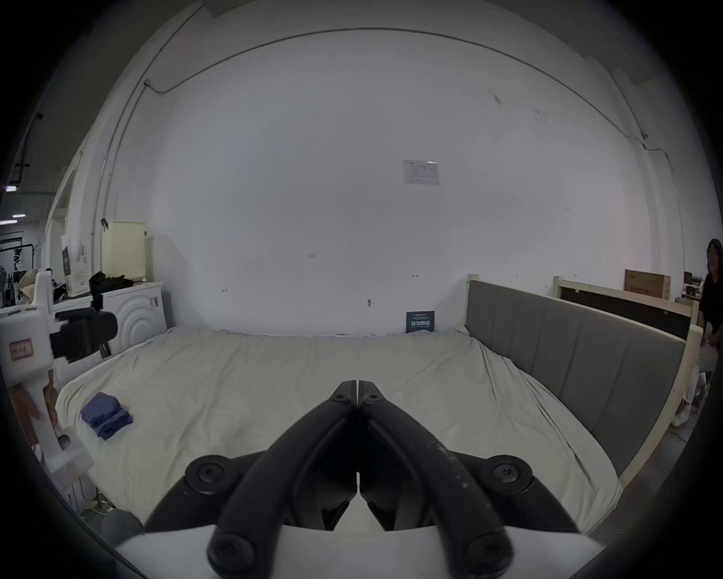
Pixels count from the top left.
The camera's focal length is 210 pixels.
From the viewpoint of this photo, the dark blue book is 1257 millimetres away.
